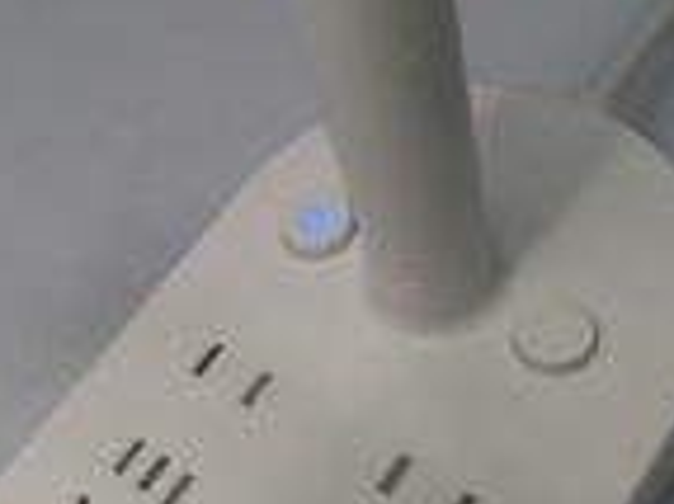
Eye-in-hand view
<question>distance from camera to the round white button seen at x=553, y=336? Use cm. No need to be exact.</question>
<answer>approximately 18 cm</answer>
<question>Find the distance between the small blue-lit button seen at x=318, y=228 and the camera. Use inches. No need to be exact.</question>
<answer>approximately 8 in</answer>
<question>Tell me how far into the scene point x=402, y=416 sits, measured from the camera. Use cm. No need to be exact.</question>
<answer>approximately 18 cm</answer>
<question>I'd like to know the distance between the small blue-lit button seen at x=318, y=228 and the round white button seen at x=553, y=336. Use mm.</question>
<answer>approximately 51 mm</answer>
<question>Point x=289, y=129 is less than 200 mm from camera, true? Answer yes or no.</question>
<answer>no</answer>
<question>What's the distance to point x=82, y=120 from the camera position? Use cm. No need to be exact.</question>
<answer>approximately 28 cm</answer>
